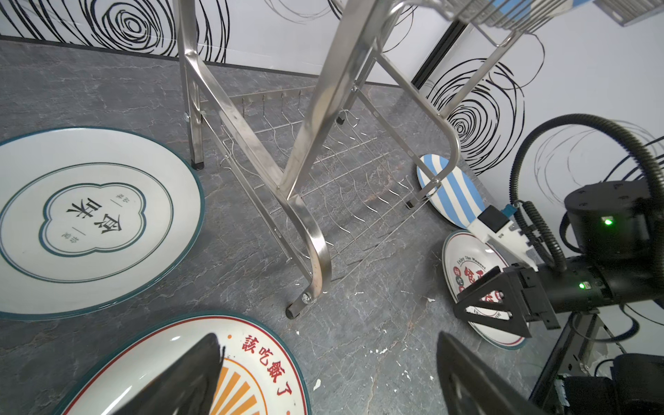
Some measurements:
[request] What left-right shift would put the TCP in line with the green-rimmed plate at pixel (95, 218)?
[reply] For the green-rimmed plate at pixel (95, 218): 243 mm left.
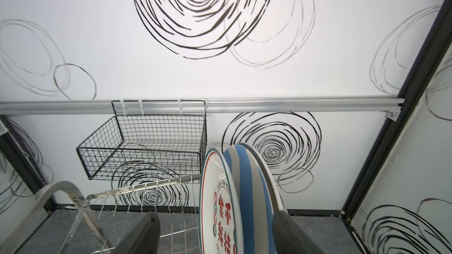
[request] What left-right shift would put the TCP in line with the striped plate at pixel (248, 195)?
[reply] For the striped plate at pixel (248, 195): 42 mm right.
